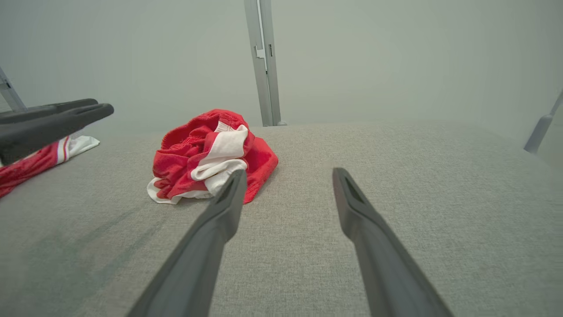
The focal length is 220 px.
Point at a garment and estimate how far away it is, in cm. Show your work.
Position in the image: (212, 146)
Opposite edges: (154, 157), (276, 155)
Apparent size = sqrt((276 - 154)^2 + (157 - 155)^2) = 122 px
True size: about 15.2 cm
Distance = focal length * true size / apparent size = 220 * 15.2 / 122 = 27.4 cm
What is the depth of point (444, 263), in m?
0.191
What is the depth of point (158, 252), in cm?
22.2
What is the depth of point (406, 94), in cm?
72.7
